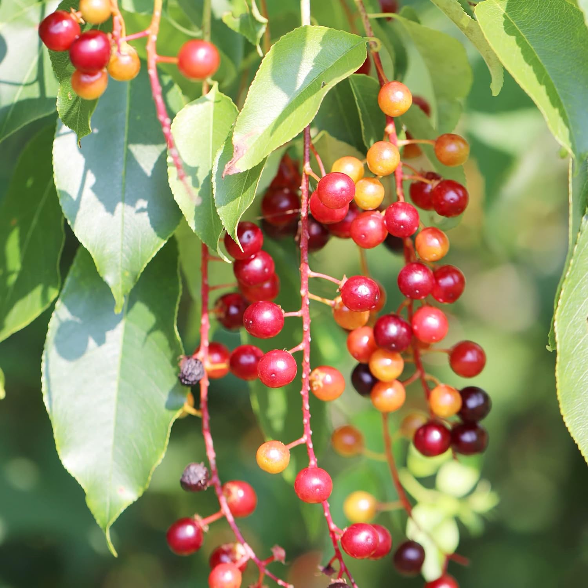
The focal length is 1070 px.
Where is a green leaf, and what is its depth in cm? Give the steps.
Location: (115, 382)
Endpoints: (112, 551), (164, 247)
Size in the image = √((164 − 112)² + (551 − 247)²) = 308 px
Physical size ≈ 6.5 cm
Distance from the camera = focal length × physical size ÷ size in the image = 1070 × 6.5 ÷ 308 = 22.6 cm
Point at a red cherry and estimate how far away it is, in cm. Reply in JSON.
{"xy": [198, 59], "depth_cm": 18.9}
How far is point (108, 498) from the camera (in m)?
0.214
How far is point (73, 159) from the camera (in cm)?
21.2
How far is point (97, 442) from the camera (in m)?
0.219
